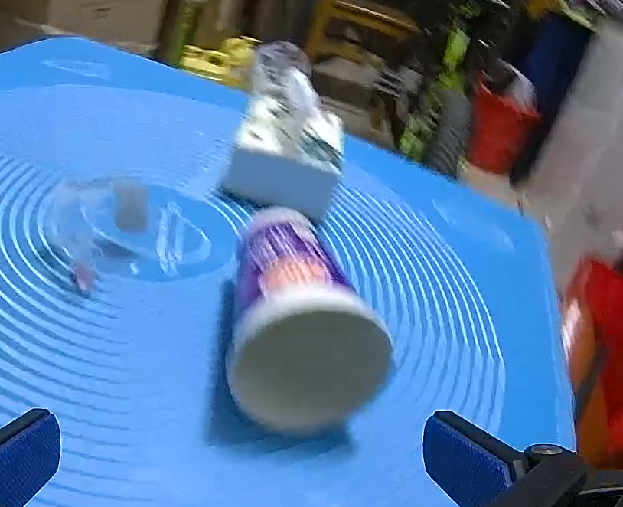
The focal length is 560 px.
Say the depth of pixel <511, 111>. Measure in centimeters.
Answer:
193.9 centimeters
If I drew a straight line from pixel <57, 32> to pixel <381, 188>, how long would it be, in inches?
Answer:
31.5 inches
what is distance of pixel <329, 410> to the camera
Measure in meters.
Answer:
0.277 meters
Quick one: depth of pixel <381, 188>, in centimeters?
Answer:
56.7 centimeters
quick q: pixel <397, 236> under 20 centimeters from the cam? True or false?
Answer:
false
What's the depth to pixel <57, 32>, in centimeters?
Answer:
99.1 centimeters
